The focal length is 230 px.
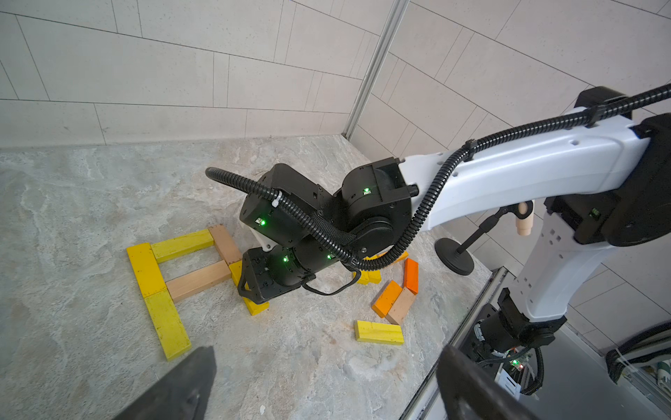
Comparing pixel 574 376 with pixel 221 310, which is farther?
pixel 574 376

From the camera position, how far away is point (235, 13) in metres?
0.51

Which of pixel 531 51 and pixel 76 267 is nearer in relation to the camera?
pixel 76 267

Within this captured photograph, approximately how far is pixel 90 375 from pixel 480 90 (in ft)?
3.12

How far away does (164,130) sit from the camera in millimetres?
570

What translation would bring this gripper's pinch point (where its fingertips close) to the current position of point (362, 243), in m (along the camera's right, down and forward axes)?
(0.032, -0.031, 0.114)

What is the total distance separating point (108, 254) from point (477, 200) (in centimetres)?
47.8

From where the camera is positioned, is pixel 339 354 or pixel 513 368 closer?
pixel 339 354

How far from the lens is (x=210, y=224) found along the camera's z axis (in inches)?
17.27

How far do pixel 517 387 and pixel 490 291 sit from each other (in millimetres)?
214

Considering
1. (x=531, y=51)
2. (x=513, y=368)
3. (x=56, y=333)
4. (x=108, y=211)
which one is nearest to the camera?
(x=56, y=333)

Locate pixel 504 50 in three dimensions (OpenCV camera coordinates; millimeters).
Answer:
(466, -412, 608)

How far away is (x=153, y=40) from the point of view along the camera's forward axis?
46.4 centimetres

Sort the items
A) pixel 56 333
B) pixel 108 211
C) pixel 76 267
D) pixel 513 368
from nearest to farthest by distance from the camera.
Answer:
pixel 56 333, pixel 76 267, pixel 108 211, pixel 513 368

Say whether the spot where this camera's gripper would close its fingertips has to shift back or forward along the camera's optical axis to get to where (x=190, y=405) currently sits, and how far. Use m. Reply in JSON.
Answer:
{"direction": "back", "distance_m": 0.018}

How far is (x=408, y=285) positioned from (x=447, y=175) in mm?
362

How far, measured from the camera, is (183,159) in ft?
1.70

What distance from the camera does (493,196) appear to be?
21.3 centimetres

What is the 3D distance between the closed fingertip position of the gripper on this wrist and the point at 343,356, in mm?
313

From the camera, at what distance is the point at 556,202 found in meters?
0.30

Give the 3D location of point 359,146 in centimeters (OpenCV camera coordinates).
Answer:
(14.2, -29.1, 98.9)

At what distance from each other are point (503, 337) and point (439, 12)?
81.6 centimetres

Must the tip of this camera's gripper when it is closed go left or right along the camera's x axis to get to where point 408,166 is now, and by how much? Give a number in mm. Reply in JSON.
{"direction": "right", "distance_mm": 78}

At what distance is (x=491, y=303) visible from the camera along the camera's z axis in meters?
0.58

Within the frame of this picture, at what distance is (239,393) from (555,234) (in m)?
0.46

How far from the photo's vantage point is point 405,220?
0.682ft

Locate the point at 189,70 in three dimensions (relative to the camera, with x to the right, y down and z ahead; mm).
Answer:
(-309, -319, 531)
